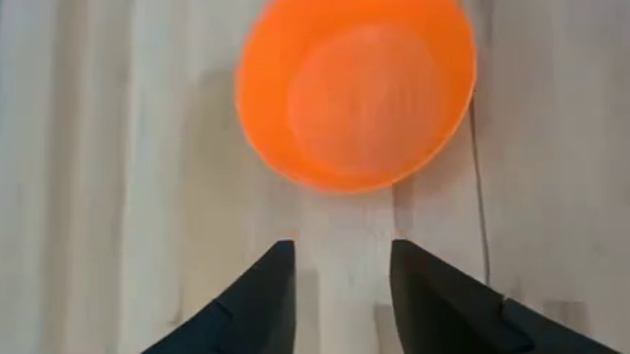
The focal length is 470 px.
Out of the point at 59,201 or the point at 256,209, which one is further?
the point at 59,201

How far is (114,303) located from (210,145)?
119 millimetres

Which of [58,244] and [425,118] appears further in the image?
[58,244]

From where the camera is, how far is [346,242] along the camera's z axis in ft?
0.841

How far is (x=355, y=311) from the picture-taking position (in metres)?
0.248

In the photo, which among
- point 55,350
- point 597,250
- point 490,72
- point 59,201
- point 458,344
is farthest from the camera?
point 59,201

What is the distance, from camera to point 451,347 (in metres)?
0.072

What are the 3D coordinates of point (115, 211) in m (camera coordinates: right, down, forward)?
(-0.133, 0.023, 0.309)

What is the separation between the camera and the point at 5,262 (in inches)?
13.04

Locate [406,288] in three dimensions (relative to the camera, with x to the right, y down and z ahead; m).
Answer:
(0.018, 0.022, 0.093)

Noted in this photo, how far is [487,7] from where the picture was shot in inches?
10.09

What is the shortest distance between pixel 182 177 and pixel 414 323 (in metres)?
0.234

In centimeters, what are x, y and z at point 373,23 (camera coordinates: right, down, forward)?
(3.3, -8.7, 26.8)

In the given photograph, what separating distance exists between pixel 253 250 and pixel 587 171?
0.180 meters

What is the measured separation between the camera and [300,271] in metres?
0.261

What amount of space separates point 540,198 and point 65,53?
1.110ft

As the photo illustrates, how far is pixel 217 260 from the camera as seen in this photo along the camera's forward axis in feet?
0.915

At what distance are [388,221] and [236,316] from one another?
0.190m

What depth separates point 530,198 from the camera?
0.760 feet

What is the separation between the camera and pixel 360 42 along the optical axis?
273 mm

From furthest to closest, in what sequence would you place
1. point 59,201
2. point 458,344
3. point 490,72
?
point 59,201
point 490,72
point 458,344

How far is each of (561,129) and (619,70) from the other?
3.9cm

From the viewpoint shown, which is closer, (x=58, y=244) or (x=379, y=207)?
(x=379, y=207)
